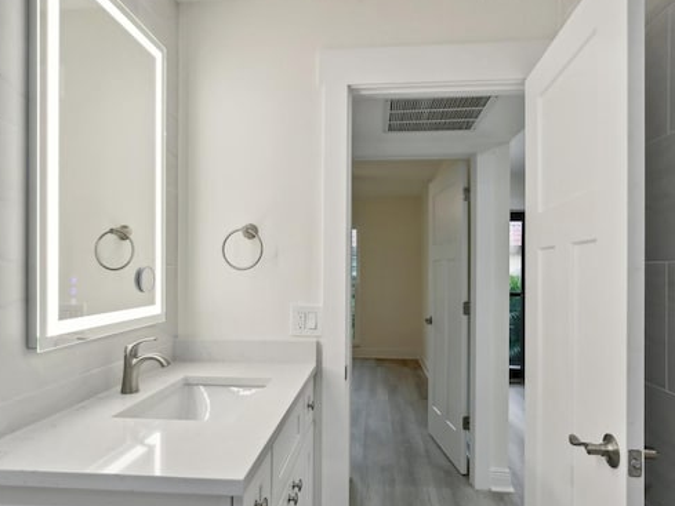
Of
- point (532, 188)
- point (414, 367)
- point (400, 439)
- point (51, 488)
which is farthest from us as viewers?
point (414, 367)

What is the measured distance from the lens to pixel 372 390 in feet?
15.8

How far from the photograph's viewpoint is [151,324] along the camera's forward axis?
160cm

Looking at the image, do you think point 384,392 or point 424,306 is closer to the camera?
point 384,392

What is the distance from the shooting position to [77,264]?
48.2 inches

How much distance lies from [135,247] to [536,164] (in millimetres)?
1395

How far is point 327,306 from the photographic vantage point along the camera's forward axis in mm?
1735

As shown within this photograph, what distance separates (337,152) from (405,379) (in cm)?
415

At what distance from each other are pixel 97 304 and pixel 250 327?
61cm

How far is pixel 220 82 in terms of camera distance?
1823 mm

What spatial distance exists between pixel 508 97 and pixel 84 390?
207cm

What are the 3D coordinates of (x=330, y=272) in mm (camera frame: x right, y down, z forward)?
(-27, 73, 1735)

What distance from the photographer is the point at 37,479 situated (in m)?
0.85

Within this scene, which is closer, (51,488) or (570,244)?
(51,488)

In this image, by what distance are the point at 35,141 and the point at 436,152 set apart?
2131mm

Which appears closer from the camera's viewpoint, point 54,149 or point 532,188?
point 54,149

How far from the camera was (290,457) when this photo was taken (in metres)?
1.31

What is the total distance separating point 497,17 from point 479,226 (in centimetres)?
125

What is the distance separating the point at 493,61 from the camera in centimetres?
169

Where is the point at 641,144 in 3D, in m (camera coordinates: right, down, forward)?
(0.62, -0.22, 0.93)

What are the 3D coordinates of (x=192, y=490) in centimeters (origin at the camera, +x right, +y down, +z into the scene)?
(-27, 44, 83)

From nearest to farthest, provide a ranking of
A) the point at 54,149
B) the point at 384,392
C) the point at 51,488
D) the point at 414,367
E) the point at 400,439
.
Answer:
the point at 51,488, the point at 54,149, the point at 400,439, the point at 384,392, the point at 414,367

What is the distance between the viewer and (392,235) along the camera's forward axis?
6563 mm
